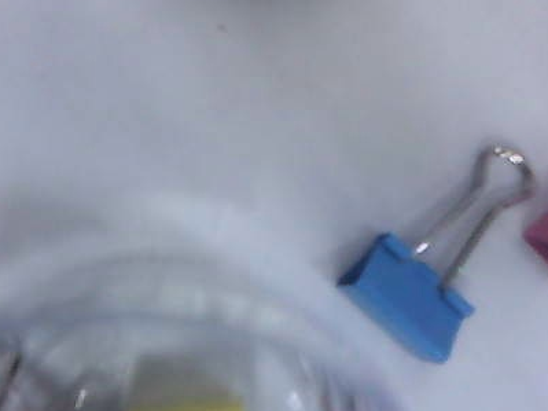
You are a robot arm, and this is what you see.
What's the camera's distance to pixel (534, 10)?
It's roughly 14.4 centimetres from the lens.
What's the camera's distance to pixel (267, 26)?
It's roughly 13.6 centimetres from the lens.
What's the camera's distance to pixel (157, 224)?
It's roughly 13.3 centimetres from the lens.
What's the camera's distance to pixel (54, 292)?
It's roughly 13.0 centimetres from the lens.
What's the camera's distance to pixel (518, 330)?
It's roughly 14.5 centimetres from the lens.
